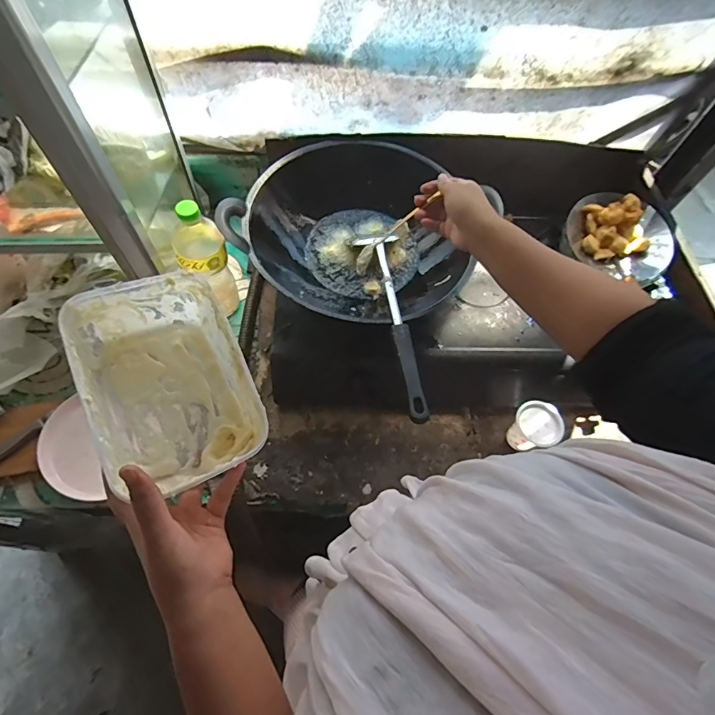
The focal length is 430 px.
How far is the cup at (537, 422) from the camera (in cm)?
69.4
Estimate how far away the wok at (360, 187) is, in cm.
70.2
